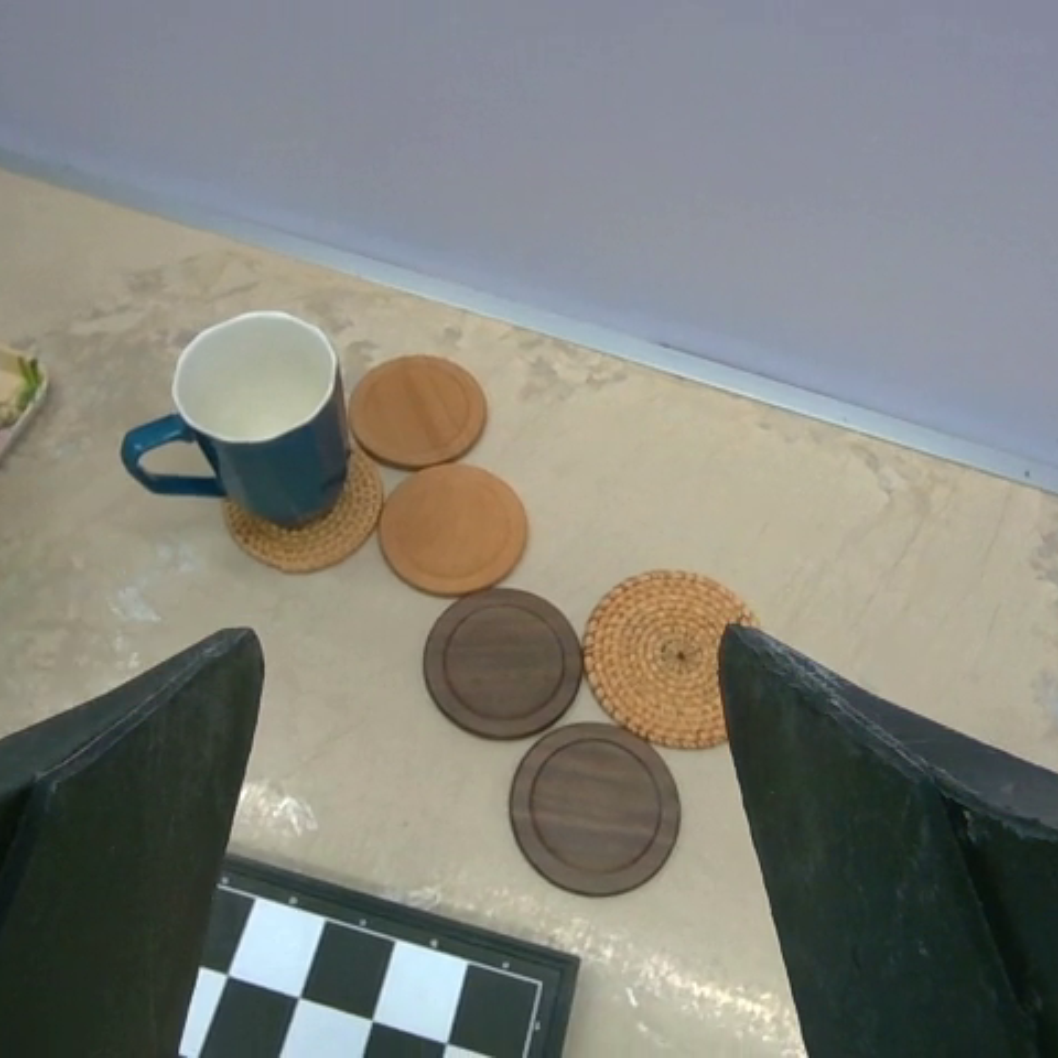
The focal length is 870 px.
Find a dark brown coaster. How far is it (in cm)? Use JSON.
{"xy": [594, 810], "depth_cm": 45.8}
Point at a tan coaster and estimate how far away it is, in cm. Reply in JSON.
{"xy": [417, 406], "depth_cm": 57.3}
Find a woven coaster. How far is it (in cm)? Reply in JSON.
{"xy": [657, 627], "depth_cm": 50.8}
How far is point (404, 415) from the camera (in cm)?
57.0
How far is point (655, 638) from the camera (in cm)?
50.4
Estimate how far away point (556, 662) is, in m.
0.49
